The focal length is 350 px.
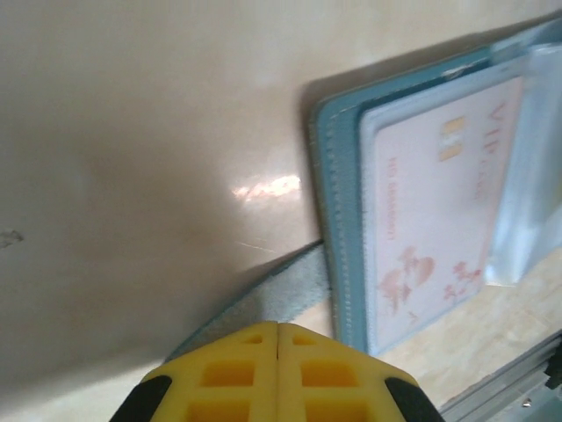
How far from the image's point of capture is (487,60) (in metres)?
0.094

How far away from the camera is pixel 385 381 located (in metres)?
0.063

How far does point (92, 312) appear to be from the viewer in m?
0.077

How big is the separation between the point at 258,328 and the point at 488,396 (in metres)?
0.252

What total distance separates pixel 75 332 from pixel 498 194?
0.138m

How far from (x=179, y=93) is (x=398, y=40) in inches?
2.16

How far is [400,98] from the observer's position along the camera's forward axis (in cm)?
8.4

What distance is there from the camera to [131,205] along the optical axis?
7.1cm

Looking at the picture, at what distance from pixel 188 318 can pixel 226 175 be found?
4.0 cm

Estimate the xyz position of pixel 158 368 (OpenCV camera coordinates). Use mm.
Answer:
(-23, 31, 68)

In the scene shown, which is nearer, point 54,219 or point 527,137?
point 54,219

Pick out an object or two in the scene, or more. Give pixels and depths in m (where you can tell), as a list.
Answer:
- pale credit card [435, 220]: 0.111 m
- clear sleeve [531, 168]

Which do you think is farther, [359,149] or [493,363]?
[493,363]

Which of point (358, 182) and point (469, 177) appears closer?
point (358, 182)

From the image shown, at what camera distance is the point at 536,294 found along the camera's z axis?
0.679 feet

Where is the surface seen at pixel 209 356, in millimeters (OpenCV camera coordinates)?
(-14, 30, 73)

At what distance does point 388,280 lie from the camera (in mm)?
112

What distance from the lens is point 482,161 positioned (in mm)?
109
